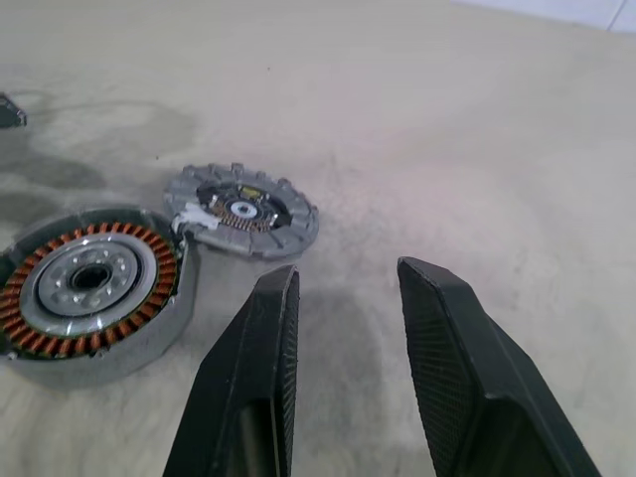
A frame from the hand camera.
sensor-to-spot at <435, 449> distance	7 centimetres
camera depth of the spot at <335, 172>	26 centimetres
the spot at <29, 420> camera range	13 centimetres
the spot at <467, 448> depth value	6 centimetres
the spot at <333, 429> depth from viewpoint	14 centimetres
